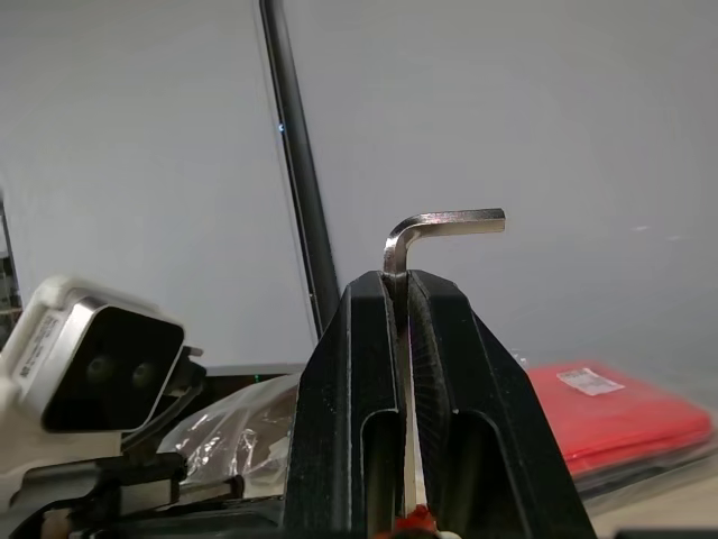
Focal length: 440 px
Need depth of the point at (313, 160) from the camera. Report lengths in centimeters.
About 86.6 centimeters.
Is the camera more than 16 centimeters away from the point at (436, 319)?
No.
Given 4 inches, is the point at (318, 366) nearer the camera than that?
Yes.
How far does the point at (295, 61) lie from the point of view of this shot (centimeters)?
About 85.6 centimeters.
